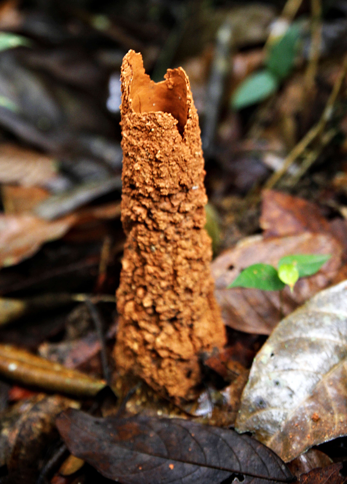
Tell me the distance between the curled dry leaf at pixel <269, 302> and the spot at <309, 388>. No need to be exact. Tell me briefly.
It comes to 4 cm.
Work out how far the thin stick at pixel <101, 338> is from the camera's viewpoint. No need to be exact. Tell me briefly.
Close to 24 cm.
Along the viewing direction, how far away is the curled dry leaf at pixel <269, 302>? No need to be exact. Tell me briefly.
22 cm from the camera.
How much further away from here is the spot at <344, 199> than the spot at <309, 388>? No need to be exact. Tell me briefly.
My estimate is 10 cm.
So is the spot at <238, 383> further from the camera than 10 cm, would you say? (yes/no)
Yes
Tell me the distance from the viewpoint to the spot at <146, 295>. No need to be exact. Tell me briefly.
Roughly 20 cm from the viewpoint.
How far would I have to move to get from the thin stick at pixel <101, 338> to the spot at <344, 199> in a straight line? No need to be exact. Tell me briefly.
Approximately 14 cm.
